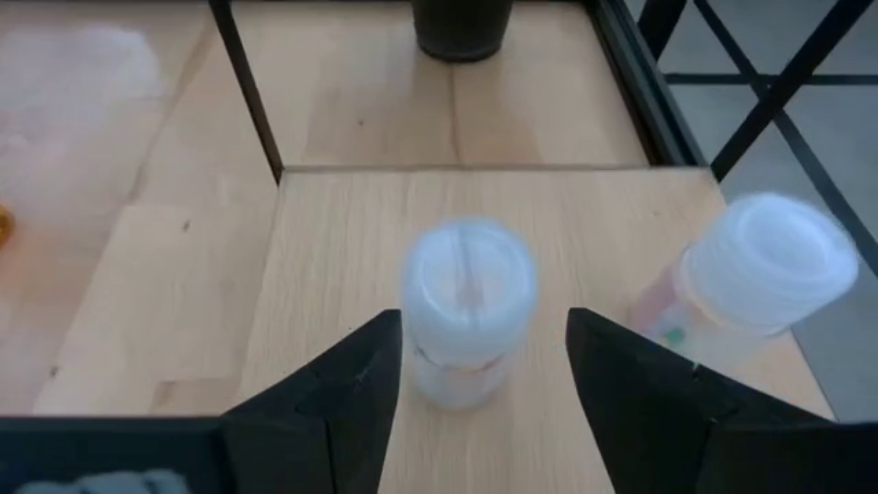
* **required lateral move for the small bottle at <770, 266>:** right
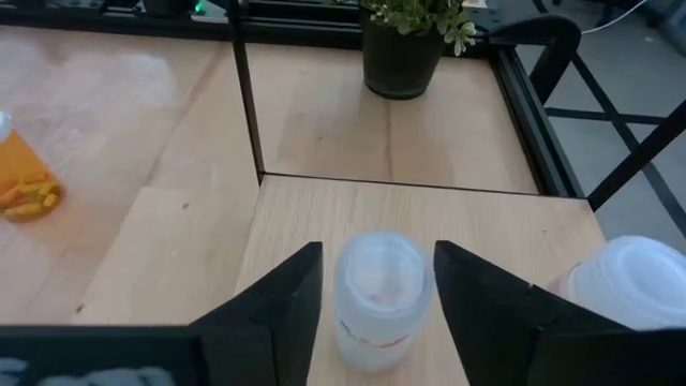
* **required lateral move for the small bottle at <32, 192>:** left
